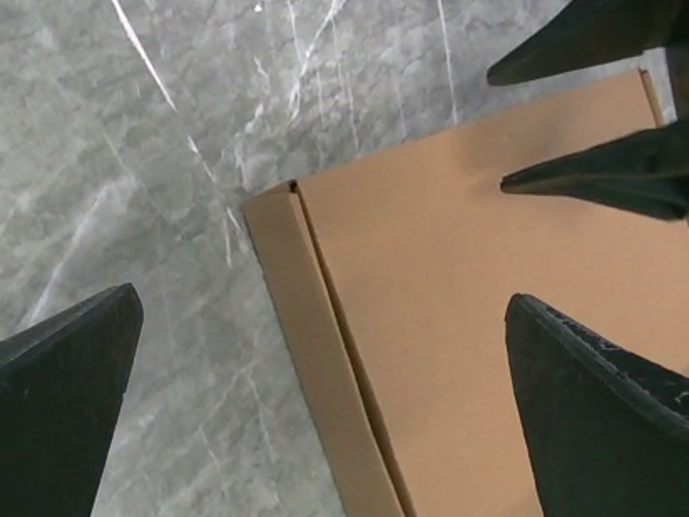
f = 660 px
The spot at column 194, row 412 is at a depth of 32.1 centimetres.
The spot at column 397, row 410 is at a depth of 29.6 centimetres.
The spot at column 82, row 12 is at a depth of 30.1 centimetres.
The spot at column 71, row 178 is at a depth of 29.6 centimetres.
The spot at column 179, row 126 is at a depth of 32.1 centimetres.
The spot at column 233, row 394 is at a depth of 33.1 centimetres.
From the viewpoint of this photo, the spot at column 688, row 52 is 25.5 centimetres away.
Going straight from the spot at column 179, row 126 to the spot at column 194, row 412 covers 14.0 centimetres.
